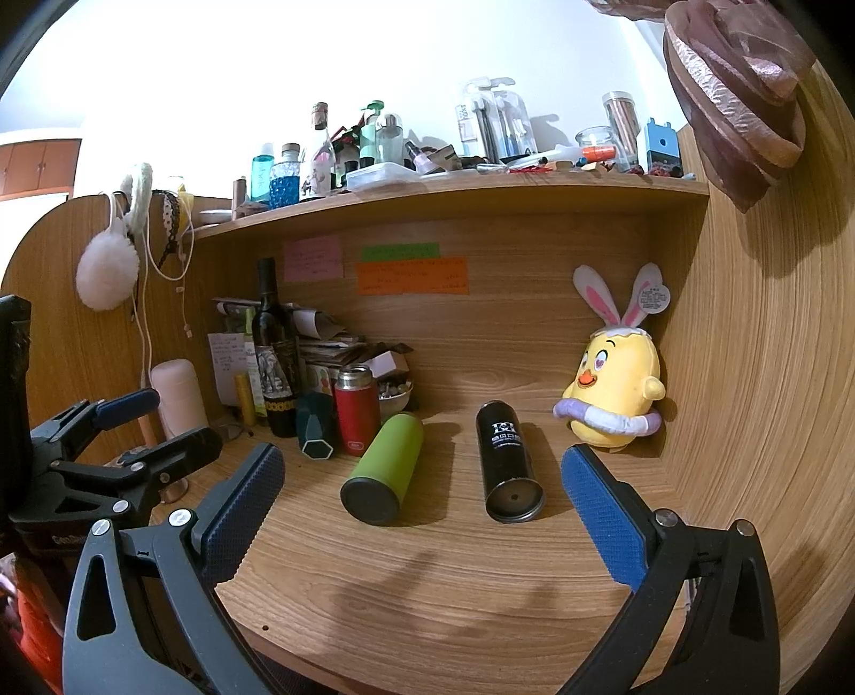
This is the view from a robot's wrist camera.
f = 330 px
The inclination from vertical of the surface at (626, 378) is 29°.
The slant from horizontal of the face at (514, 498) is 88°.
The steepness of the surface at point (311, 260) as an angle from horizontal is 89°.
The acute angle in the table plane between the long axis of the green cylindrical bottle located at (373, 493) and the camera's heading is 9°.
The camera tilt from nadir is 76°.
